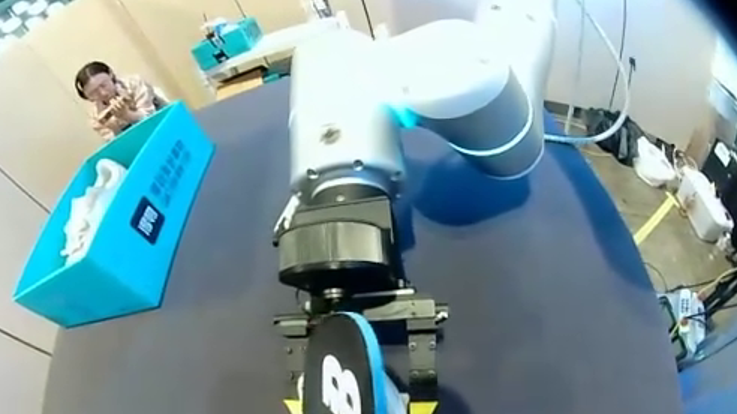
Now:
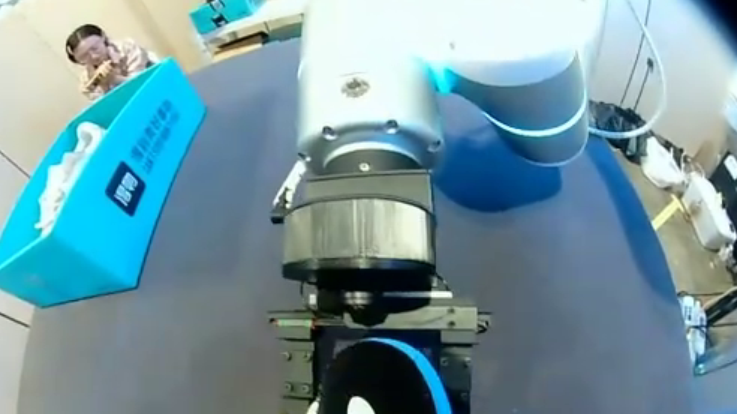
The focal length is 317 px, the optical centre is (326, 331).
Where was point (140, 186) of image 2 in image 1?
[159, 218]
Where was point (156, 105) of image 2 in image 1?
[170, 145]
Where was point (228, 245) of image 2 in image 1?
[239, 268]
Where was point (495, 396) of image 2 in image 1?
[470, 382]
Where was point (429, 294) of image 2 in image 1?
[394, 292]
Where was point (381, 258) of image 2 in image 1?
[344, 261]
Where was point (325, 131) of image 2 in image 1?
[309, 172]
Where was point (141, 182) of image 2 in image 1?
[160, 214]
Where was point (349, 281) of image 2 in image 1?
[325, 281]
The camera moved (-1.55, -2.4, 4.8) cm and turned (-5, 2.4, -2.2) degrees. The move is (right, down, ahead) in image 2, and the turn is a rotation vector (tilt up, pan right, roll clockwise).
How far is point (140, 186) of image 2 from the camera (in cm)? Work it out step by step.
In image 1: (159, 218)
Lens distortion: too large to triangulate
Depth ≈ 32.2 cm
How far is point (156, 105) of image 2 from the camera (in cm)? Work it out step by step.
In image 1: (170, 145)
Lens distortion: too large to triangulate
Depth ≈ 31.7 cm
